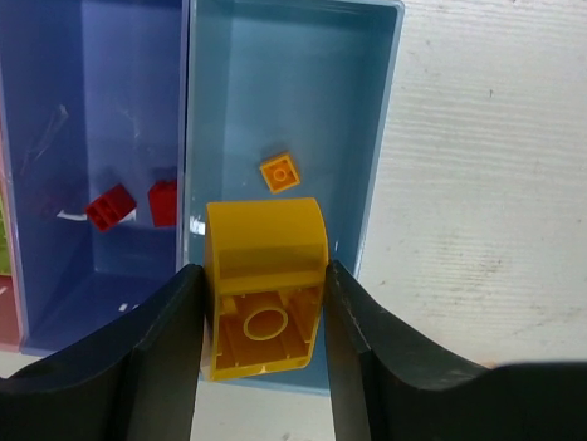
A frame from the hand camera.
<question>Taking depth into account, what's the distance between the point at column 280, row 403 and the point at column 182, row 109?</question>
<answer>Roughly 21.4 cm.</answer>
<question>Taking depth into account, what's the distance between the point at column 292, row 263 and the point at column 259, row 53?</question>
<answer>Roughly 14.2 cm.</answer>
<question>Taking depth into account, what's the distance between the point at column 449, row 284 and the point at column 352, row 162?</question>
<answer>Roughly 9.3 cm.</answer>
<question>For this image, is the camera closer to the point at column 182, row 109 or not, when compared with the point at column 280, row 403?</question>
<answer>Yes.</answer>
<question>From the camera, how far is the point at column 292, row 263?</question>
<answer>Roughly 13.5 cm.</answer>
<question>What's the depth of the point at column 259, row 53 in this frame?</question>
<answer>Roughly 24.1 cm.</answer>
